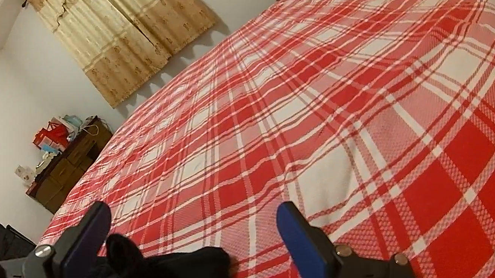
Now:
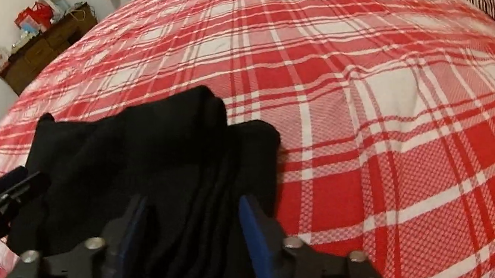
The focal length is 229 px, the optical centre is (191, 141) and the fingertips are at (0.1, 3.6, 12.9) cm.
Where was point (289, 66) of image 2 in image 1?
[245, 177]
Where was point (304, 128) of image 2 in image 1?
[251, 240]
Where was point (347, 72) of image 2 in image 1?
[285, 174]
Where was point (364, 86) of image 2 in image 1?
[295, 187]
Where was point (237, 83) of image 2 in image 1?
[206, 206]
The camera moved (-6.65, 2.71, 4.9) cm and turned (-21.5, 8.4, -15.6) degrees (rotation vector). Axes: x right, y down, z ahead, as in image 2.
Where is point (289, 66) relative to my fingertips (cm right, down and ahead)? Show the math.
Same point in image 1: (245, 177)
Lens distortion: too large to triangulate
Estimated depth ≈ 18.4 cm
Right of the camera ≈ 8.8 cm
Down from the camera ≈ -6.8 cm
From the fingertips = (right, down, depth) - fingertips = (8.8, -6.8, 18.4) - (0.1, 3.6, 12.9) = (8.7, -10.4, 5.5) cm
Between the fingers? no
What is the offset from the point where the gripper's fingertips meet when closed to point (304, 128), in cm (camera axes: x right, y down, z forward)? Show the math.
Same point in image 1: (251, 240)
Lens distortion: significant, but it mostly cancels in the depth
Without the rotation = (251, 240) rotated by (21.5, -8.4, 15.6) degrees = (198, 155)
Shift in x = 198 - 304 = -106 px
Pixels from centre = 198 - 191 = 7 px
Depth = (focal length · move right - pixels from centre · move ahead) / shift = (229 · (-6.65) - 7 · 4.9) / (-106) = (-1522.85 - 34.3) / (-106) = -1557.15 / (-106) = 14.7 cm
Right of the camera ≈ 8.0 cm
Down from the camera ≈ -0.9 cm
From the fingertips = (right, down, depth) - fingertips = (8.0, -0.9, 14.7) - (0.1, 3.6, 12.9) = (7.9, -4.5, 1.8) cm
Between the fingers? no
